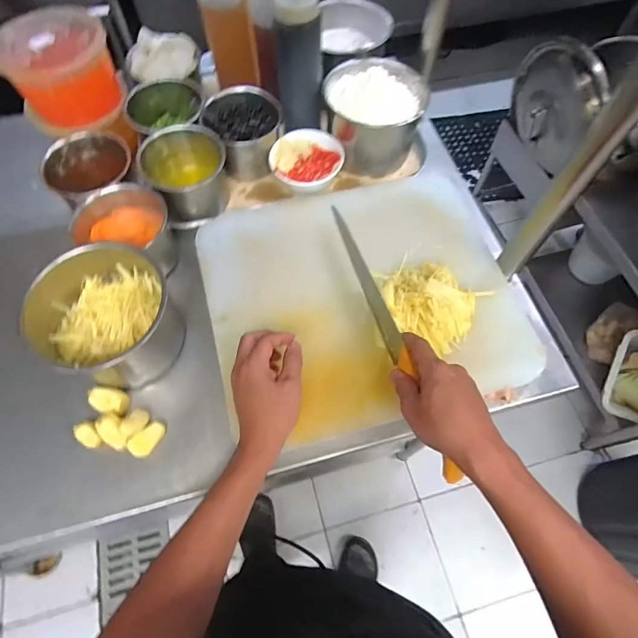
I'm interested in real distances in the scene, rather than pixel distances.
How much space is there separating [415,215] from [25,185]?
0.608 metres

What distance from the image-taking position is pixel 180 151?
0.596 metres

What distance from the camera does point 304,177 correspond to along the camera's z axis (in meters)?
0.622

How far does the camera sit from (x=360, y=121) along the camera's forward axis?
61.8cm

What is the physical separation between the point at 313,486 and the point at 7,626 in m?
0.885

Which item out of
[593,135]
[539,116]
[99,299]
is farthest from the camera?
[539,116]

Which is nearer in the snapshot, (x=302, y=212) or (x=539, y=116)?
(x=302, y=212)

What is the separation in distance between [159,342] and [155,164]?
0.270m

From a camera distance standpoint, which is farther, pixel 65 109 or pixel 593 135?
pixel 65 109

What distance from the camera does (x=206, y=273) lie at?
55.6 cm

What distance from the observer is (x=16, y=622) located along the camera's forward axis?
111.0 centimetres

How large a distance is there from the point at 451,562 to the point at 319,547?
378mm

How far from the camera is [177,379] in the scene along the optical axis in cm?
52.9

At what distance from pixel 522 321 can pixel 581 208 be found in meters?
0.759

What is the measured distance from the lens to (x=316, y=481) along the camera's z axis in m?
1.235

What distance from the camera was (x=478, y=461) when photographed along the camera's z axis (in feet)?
1.128

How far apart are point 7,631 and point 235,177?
1341 millimetres

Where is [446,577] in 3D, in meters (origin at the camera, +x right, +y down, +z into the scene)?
(0.356, 0.723, 1.152)

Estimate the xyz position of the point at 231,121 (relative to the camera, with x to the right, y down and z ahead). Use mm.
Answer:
(-139, -316, 657)

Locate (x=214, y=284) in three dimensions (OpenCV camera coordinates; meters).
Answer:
(-0.138, -0.045, 0.547)

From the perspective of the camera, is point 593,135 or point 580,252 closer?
point 593,135

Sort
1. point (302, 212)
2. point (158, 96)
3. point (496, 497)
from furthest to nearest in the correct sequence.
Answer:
point (158, 96) → point (302, 212) → point (496, 497)

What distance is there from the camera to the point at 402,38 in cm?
87.4
